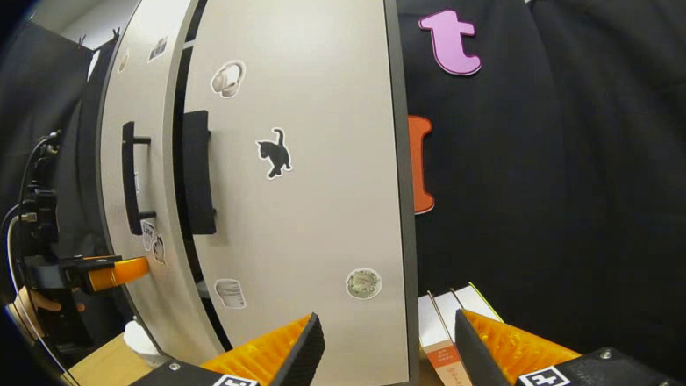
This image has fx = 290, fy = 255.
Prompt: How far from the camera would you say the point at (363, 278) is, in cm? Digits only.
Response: 33.4

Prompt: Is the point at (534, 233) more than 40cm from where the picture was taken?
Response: Yes.

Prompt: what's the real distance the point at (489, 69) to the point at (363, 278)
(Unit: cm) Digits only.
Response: 74.0

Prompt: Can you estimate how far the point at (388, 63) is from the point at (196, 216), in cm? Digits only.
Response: 31.0

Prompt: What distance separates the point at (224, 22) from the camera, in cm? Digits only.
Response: 30.0

